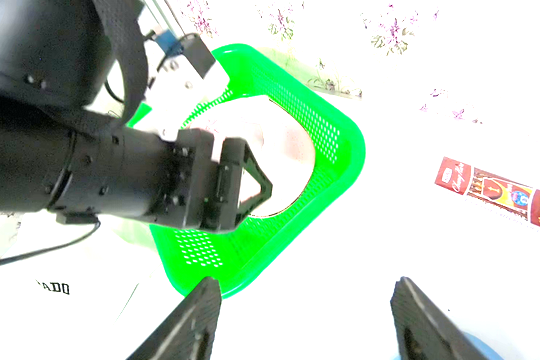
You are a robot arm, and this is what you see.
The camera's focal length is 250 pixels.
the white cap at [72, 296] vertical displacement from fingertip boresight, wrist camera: 0.22 m down
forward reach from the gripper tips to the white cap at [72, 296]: 0.15 m
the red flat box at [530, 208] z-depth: 0.30 m
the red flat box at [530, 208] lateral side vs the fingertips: Right
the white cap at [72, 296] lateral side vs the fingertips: Left
